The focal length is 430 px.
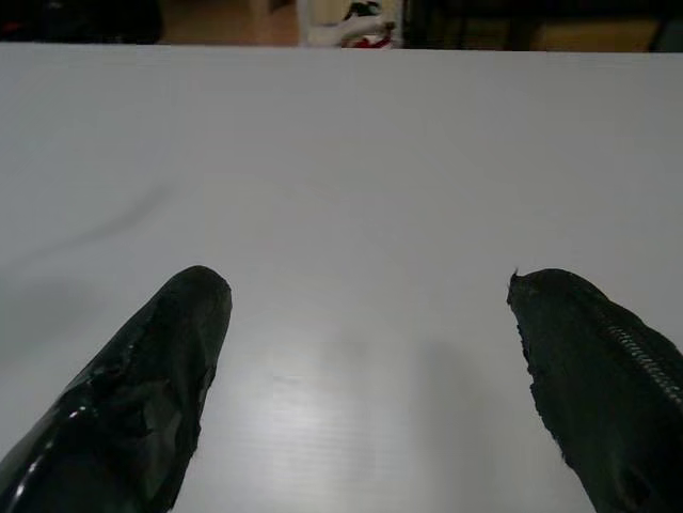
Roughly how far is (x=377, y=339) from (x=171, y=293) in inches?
6.00

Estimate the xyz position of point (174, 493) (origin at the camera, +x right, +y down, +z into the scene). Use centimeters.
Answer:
(-2.8, 4.0, 7.1)

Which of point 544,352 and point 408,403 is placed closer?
point 544,352

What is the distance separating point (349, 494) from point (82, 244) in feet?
0.743

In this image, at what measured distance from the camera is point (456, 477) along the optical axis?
169 millimetres

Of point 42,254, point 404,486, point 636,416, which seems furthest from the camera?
point 42,254

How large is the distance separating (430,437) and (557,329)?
12.0 centimetres

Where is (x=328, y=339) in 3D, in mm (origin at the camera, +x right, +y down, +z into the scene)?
(-6, 46, 221)

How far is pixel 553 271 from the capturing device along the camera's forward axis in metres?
0.088

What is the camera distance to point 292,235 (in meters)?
0.283

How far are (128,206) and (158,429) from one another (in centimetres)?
27.7

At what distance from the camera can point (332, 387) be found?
20.3 cm

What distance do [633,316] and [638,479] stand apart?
0.024 metres

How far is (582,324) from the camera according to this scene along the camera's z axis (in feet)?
0.243

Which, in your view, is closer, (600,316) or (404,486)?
(600,316)

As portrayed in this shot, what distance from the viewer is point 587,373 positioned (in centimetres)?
7.2

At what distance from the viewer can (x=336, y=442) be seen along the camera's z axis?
184mm

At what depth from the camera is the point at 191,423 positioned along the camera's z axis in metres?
0.077

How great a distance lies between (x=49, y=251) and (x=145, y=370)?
261 mm

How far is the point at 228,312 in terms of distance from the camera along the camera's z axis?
0.103 metres

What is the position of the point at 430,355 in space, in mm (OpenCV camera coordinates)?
(44, 52, 211)

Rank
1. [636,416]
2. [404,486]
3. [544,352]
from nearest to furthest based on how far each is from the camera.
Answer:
[636,416] < [544,352] < [404,486]
